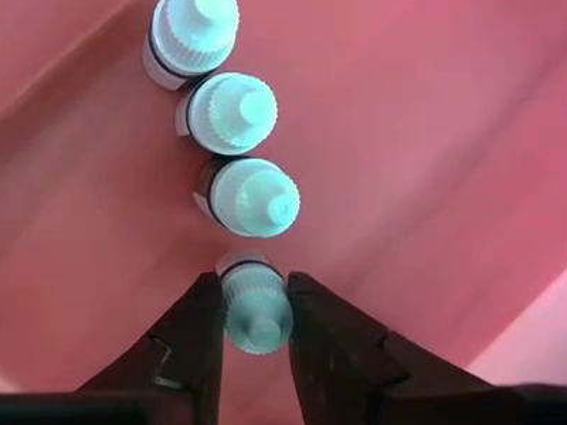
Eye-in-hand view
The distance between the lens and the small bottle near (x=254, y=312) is 9.4 cm.
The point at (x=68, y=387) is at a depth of 12.8 cm.
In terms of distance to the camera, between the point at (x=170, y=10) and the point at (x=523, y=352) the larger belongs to the point at (x=523, y=352).
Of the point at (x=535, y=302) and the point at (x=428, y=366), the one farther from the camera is the point at (x=535, y=302).
